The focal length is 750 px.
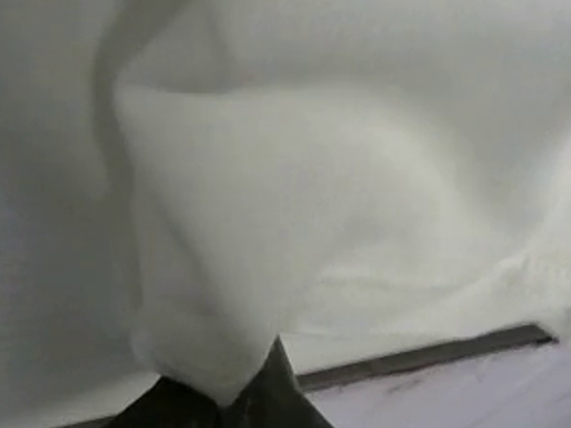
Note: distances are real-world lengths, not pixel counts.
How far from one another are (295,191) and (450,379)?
14.8 centimetres

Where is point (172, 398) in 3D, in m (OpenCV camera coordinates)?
(-0.015, 0.025, 0.100)

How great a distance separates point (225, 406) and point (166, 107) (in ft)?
0.130

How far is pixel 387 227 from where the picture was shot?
0.438 ft

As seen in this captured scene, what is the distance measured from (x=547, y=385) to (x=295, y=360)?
176 millimetres

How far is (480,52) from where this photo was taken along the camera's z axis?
111 mm

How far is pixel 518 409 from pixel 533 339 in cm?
10.2

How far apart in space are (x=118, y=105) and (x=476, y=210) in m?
0.078

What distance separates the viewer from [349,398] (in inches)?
8.36

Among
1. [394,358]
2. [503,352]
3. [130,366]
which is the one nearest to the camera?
[130,366]

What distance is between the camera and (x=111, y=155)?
9.6cm

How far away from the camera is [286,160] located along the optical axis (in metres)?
0.108

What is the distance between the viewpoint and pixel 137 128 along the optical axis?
0.307 ft

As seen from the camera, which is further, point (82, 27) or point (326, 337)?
point (326, 337)

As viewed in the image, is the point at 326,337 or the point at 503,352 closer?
the point at 326,337

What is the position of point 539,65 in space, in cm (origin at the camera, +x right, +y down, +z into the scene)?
(4.0, -2.3, 11.9)

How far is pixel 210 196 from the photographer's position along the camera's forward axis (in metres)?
0.106

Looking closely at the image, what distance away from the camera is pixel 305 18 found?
0.091m

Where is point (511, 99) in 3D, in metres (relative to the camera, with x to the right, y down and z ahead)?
(0.036, -0.018, 0.123)

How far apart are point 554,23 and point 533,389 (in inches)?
9.11

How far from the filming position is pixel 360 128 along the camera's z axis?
111 mm

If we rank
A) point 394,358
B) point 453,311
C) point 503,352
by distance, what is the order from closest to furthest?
point 453,311 → point 394,358 → point 503,352

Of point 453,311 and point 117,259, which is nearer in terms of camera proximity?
point 117,259
